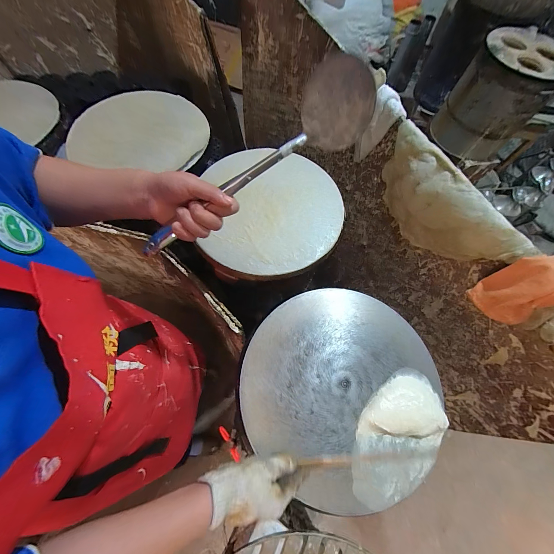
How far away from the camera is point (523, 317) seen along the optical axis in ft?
1.633

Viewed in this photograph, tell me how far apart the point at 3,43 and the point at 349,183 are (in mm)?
1629

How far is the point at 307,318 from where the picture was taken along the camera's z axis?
53.6cm

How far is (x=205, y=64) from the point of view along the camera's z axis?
40.82 inches

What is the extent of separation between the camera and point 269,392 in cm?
47.9

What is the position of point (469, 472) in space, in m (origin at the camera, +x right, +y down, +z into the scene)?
(0.923, 0.937, 1.236)

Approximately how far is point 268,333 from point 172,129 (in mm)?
681

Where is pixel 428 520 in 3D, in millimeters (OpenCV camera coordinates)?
(682, 1096, 1161)

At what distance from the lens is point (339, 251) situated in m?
1.057

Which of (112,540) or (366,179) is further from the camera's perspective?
(366,179)

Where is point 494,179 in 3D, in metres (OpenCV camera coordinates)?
(1.368, -0.613, 1.628)

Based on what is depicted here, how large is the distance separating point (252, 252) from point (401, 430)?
450 millimetres

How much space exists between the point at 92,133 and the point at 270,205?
594 millimetres

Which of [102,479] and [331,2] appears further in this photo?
[331,2]

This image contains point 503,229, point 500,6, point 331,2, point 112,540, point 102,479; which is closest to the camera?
point 112,540

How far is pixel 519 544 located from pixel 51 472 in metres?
1.835

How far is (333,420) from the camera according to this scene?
1.519ft

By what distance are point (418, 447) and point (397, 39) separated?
2.822m

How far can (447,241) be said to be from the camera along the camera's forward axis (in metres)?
0.600

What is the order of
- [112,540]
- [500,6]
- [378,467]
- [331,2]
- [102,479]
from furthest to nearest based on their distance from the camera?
[331,2] → [500,6] → [378,467] → [102,479] → [112,540]

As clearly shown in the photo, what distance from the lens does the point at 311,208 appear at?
0.643 metres

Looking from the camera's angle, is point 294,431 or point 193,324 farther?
point 193,324

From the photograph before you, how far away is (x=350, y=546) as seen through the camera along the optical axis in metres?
0.435
